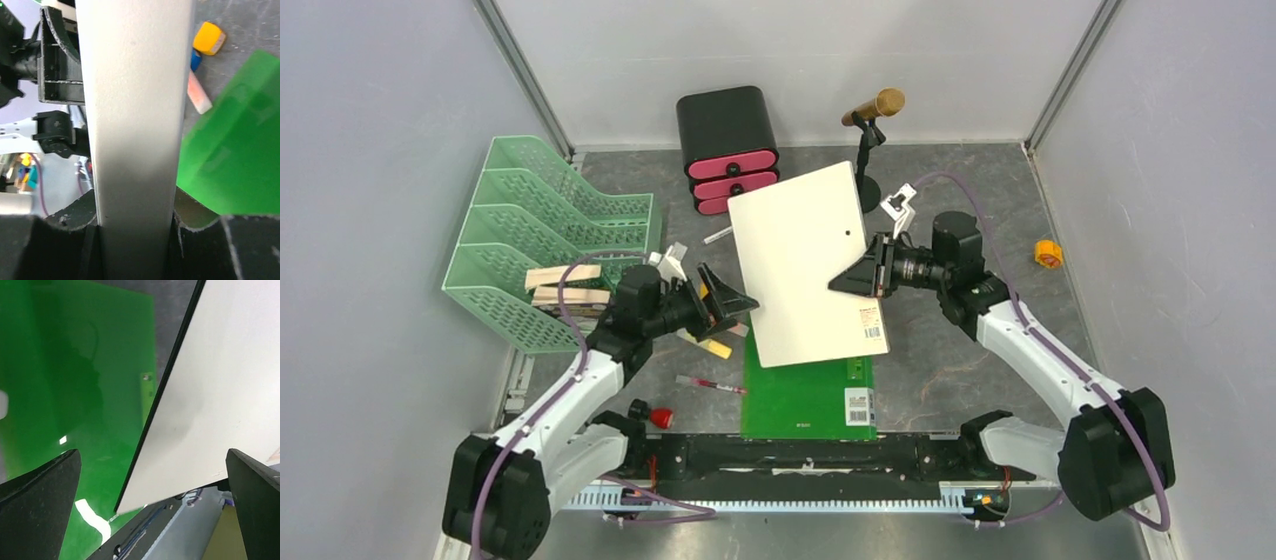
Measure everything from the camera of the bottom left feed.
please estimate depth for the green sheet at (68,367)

Approximately 10 in.

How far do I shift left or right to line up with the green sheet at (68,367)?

Left: 3 in.

